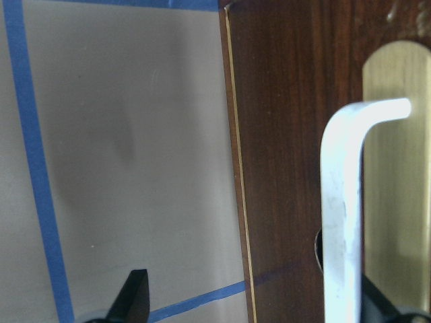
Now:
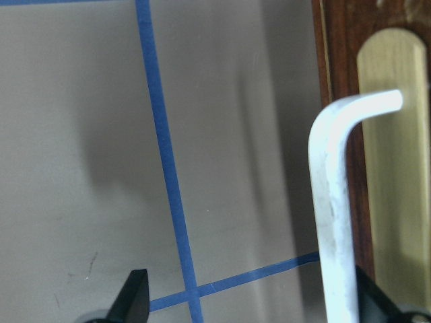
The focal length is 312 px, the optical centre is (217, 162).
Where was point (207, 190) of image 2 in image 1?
[92, 222]
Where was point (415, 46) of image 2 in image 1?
moved
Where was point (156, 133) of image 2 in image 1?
[27, 156]
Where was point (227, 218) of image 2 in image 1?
[118, 254]
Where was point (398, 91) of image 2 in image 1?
moved
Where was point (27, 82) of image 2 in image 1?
out of view
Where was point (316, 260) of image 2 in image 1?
[225, 296]
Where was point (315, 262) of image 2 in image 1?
[221, 300]
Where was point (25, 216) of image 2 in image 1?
out of view
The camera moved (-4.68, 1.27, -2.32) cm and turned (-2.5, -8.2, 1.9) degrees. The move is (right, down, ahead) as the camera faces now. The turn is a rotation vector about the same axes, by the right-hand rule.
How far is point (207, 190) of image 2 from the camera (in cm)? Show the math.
In image 1: (92, 222)
Lens distortion: small
Corrected for the turn = (92, 222) rotated by (2.5, 8.2, -1.9) degrees = (144, 209)
Parallax in x = 144 - 207 = -63 px
Pixels from centre = 144 - 217 = -73 px
Depth = (focal length * move right - pixels from centre * move ahead) / parallax = (312 * (-4.68) - (-73) * (-2.32)) / (-63) = (-1460.16 - 169.36) / (-63) = -1629.52 / (-63) = 25.9 cm
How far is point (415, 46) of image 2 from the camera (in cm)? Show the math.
In image 1: it moved, so can't triangulate
Depth ~ 12.9 cm
